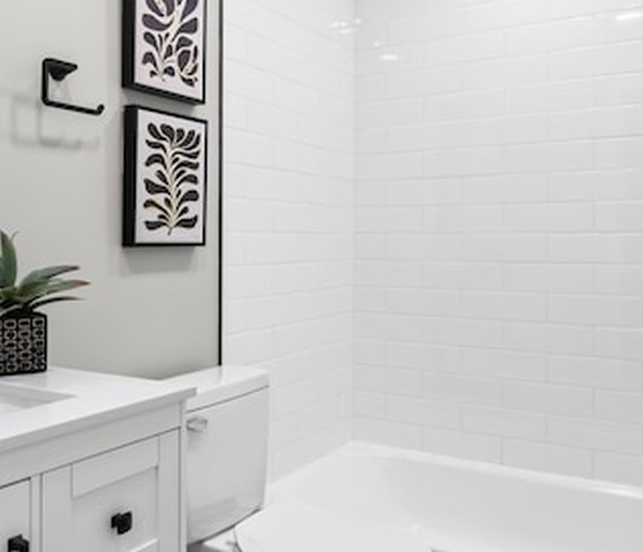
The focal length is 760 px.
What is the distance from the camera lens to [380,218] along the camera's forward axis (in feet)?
10.4

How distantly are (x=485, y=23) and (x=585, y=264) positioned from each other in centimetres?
98

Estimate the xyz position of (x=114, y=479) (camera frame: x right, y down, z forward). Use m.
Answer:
(-0.36, 0.35, 1.30)

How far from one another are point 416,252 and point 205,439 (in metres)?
1.41

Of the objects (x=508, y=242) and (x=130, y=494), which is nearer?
(x=130, y=494)

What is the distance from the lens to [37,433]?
1.14m

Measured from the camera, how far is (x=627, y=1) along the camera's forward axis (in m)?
2.68

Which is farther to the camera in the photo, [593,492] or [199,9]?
[593,492]

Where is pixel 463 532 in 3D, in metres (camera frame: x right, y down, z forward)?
(0.52, 0.94, 2.88)

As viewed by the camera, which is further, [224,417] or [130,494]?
[224,417]

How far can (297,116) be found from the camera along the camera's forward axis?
279 cm

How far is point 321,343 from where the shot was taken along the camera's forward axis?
299 cm

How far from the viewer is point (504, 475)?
286cm

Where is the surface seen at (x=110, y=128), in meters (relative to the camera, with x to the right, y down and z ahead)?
(-0.57, -0.40, 2.00)

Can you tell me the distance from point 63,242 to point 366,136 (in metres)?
1.62

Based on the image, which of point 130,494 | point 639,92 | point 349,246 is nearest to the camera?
point 130,494

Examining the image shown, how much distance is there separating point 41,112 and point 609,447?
7.16ft

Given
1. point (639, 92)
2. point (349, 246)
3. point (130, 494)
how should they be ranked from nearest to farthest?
point (130, 494) < point (639, 92) < point (349, 246)

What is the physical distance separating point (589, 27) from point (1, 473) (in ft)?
8.10

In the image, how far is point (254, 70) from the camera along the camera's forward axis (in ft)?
8.39

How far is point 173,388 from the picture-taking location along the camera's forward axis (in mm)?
1442

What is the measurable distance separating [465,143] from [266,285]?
97 centimetres

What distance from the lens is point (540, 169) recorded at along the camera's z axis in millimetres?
2841
